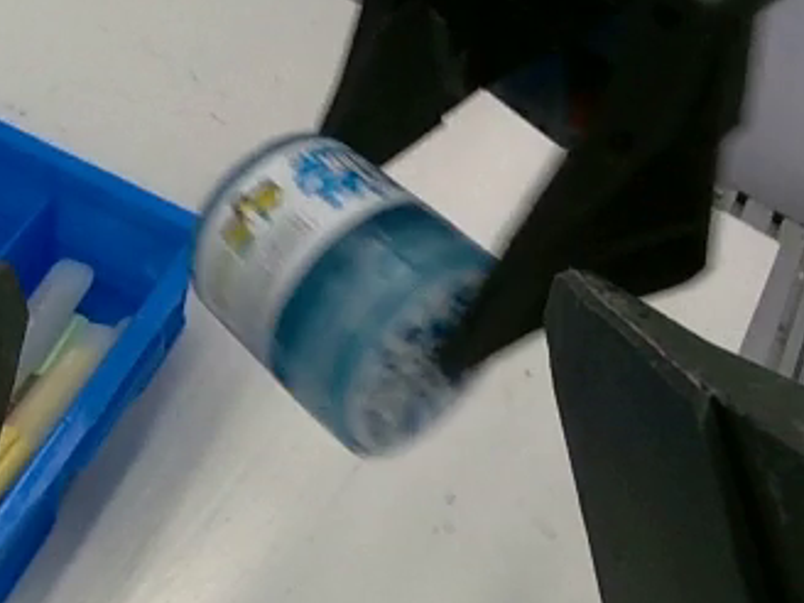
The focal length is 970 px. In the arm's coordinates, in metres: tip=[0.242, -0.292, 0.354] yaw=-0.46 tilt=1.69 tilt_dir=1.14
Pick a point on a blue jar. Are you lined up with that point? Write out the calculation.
Blue jar: pixel (324, 268)
Spot straight below the gripper: below the picture
Offset right in the picture ≈ 0.022 m
Offset up in the picture ≈ 0.064 m
Picture right, in the arm's axes = (cos(yaw), sin(yaw)) = (cos(-0.46), sin(-0.46)) = (0.896, -0.444)
Picture up, in the arm's axes = (-sin(yaw), cos(yaw)) = (0.444, 0.896)
Move = offset right × picture right + offset up × picture up = 0.022 × (0.896, -0.444) + 0.064 × (0.444, 0.896) = (0.048, 0.048) m
Target = tip + move = (0.242, -0.292) + (0.048, 0.048) = (0.290, -0.244) m
Distance to move = √(0.048² + 0.048²) = 0.068 m
Lined up (within 0.02 m)? 0.068 ≥ 0.02, so no
